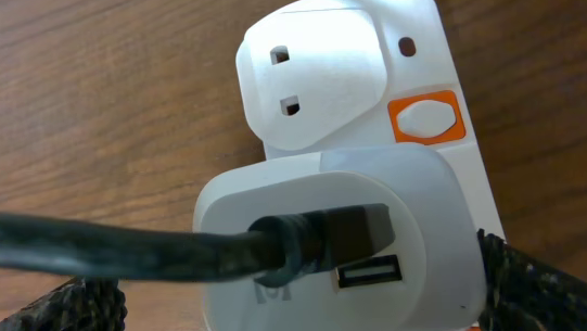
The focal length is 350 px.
Depth ordering question: the spot at pixel (124, 102) in front of the spot at pixel (508, 34) relative to the camera?

no

Depth ordering question: the spot at pixel (525, 150) in front of the spot at pixel (378, 185) relative to the camera?

no

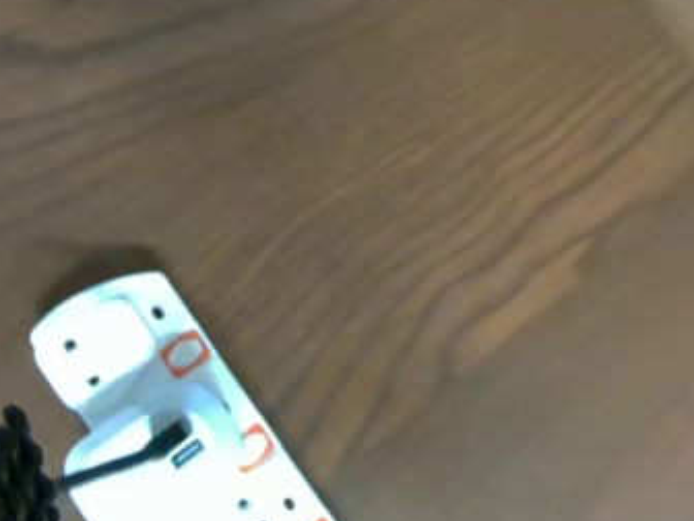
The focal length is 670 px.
Depth ordering question: the spot at pixel (680, 187) in front of the spot at pixel (306, 195) relative to the camera?

no

Depth ordering question: the spot at pixel (521, 46) in front of the spot at pixel (296, 418) relative to the camera?

no

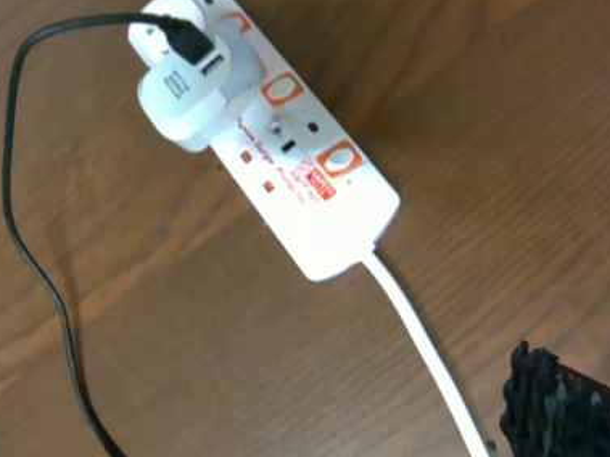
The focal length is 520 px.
Depth ordering question: the spot at pixel (8, 298) in front of the spot at pixel (552, 391) relative to the camera?

no

Depth ordering question: the spot at pixel (164, 61) in front of the spot at pixel (76, 76) relative to the camera?

yes

